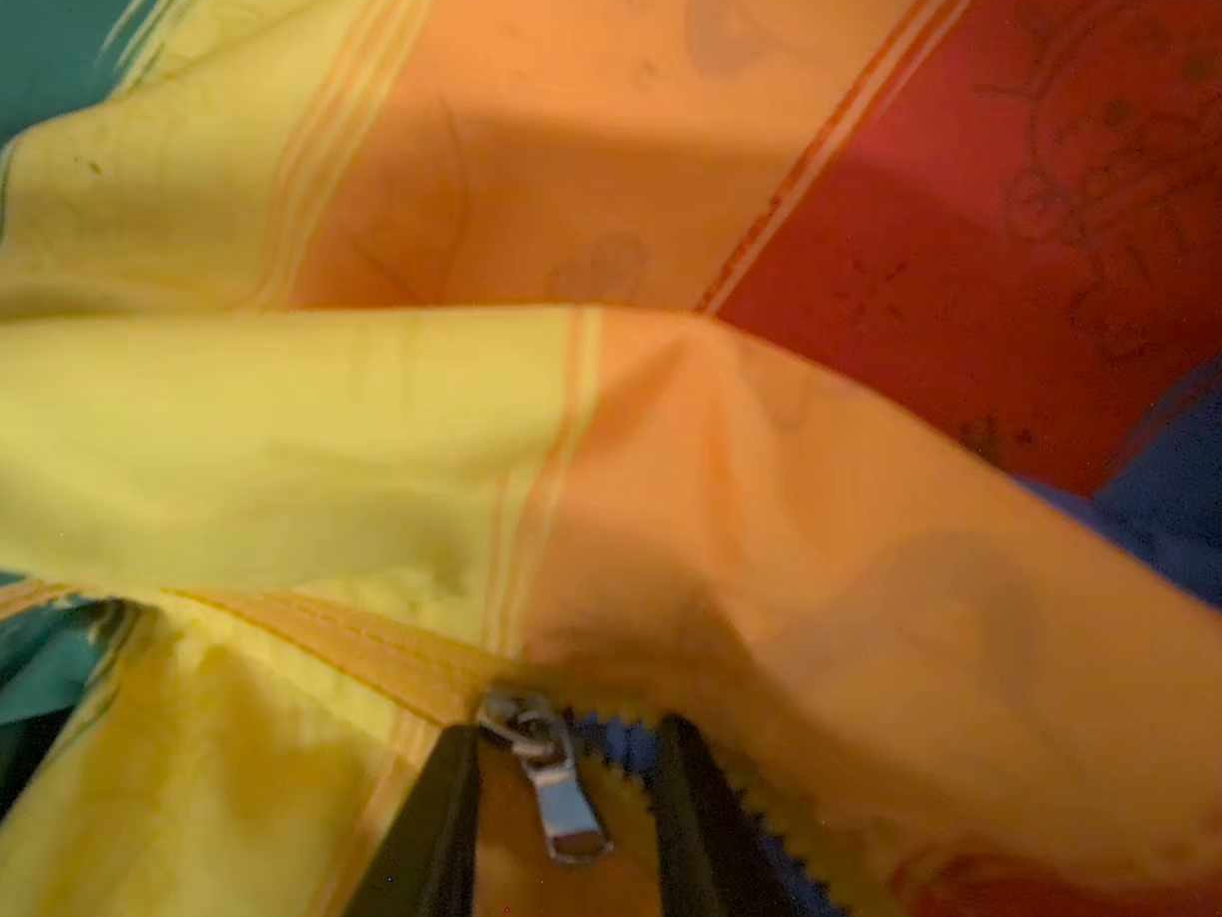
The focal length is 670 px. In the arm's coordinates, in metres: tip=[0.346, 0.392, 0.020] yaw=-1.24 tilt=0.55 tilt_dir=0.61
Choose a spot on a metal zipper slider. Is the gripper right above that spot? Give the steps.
Metal zipper slider: at (519, 717)
Going straight down, the gripper lands at: (558, 761)
Error right in the picture ~ -0.004 m
Error up in the picture ~ 0.008 m
Picture right, in the arm's axes = (cos(yaw), sin(yaw)) = (cos(-1.24), sin(-1.24)) = (0.325, -0.946)
Picture up, in the arm's axes = (-sin(yaw), cos(yaw)) = (0.946, 0.325)
Move = error right * picture right + error up * picture up = -0.004 * (0.325, -0.946) + 0.008 * (0.946, 0.325) = (0.006, 0.006) m
Target = tip + move = (0.346, 0.392) + (0.006, 0.006) = (0.352, 0.398) m
Distance to move = sqrt(0.006**2 + 0.006**2) = 0.008 m
Lined up (within 0.02 m)? 0.008 < 0.02, so yes
